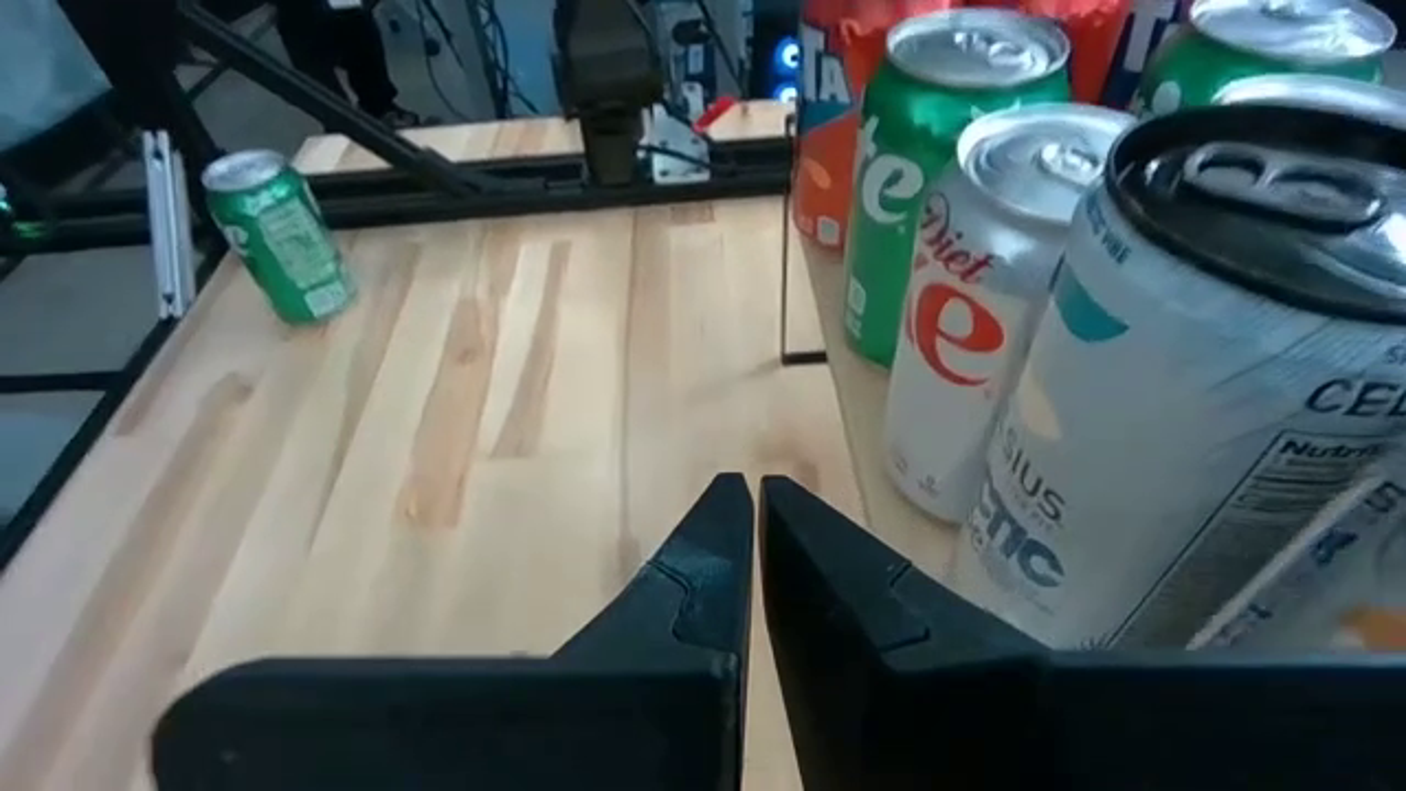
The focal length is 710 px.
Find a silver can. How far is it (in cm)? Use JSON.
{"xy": [1022, 172], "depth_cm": 17.0}
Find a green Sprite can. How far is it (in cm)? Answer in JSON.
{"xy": [974, 62], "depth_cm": 21.0}
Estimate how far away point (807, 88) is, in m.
0.296
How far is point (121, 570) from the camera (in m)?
0.421
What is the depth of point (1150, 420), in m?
0.104
